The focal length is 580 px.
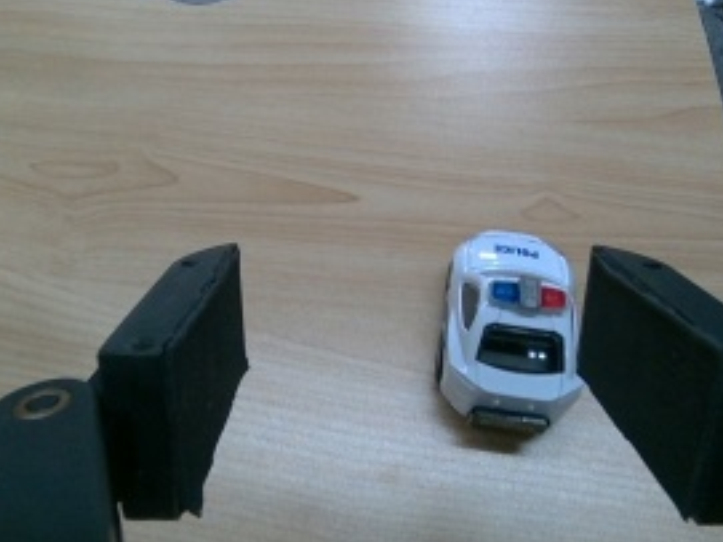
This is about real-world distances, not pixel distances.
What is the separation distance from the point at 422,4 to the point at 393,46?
3.5 cm

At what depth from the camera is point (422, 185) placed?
0.745 feet

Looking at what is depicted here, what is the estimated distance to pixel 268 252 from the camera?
0.696 feet

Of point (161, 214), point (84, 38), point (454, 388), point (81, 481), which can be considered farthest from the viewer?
point (84, 38)

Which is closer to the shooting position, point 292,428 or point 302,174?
point 292,428

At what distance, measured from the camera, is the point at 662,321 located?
0.079 metres

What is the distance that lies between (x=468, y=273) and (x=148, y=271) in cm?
11.3

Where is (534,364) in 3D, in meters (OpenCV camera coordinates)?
(0.048, 0.026, 0.162)

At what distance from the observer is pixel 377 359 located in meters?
0.192

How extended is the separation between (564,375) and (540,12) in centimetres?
20.0

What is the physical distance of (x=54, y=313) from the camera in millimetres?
200

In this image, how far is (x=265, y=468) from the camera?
175 millimetres

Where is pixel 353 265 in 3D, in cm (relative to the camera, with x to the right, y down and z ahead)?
(-0.3, -0.2, 20.9)

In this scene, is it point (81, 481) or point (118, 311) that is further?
point (118, 311)

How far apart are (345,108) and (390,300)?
0.309 ft

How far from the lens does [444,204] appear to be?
0.223m

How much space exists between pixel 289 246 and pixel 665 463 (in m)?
0.154

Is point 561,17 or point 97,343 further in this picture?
point 561,17

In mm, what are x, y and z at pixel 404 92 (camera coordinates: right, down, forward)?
(19, -79, 253)

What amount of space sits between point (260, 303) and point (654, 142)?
174mm

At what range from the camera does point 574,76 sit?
0.848ft

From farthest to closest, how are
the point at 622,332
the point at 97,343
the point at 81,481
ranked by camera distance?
the point at 97,343 > the point at 622,332 > the point at 81,481

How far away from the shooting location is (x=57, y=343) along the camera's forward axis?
195 mm
